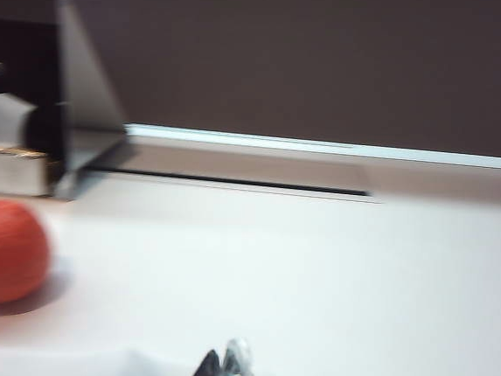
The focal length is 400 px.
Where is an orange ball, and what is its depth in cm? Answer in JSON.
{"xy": [9, 250], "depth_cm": 26.9}
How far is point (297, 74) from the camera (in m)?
0.56
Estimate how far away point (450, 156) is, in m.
0.62
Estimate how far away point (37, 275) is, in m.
0.29
